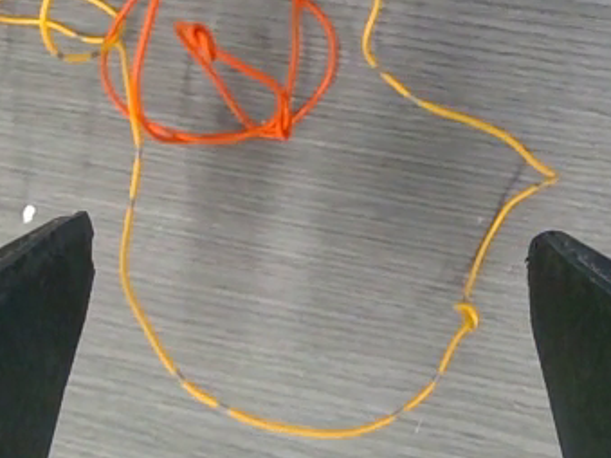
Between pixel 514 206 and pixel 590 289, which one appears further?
pixel 514 206

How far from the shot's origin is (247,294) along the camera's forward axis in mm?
246

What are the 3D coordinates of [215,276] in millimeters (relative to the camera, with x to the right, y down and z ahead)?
(-28, 14, 247)

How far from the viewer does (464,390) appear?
241 millimetres

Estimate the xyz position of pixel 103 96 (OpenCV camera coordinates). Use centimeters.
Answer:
(-6.3, -4.1, 24.1)

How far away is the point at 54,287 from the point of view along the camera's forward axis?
0.133 metres

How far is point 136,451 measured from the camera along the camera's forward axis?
10.29 inches

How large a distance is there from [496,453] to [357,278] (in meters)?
0.068

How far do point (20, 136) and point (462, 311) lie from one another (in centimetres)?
14.8

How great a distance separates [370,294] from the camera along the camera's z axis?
24.0 cm

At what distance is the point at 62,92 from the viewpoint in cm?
24.3

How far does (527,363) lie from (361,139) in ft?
0.273

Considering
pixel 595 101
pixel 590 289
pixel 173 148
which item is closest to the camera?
pixel 590 289

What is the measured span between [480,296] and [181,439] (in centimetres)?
10.6

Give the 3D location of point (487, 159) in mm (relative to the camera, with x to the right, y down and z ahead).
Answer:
(54, -21, 227)

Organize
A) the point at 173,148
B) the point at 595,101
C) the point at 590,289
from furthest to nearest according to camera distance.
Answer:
the point at 173,148, the point at 595,101, the point at 590,289

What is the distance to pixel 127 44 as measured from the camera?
237 millimetres

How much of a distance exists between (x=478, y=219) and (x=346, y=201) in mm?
39

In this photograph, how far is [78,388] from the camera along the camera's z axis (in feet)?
0.855

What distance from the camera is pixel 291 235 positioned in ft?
0.789

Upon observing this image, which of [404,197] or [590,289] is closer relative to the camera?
[590,289]

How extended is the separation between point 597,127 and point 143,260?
0.471 feet

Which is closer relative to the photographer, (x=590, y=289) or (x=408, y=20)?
(x=590, y=289)
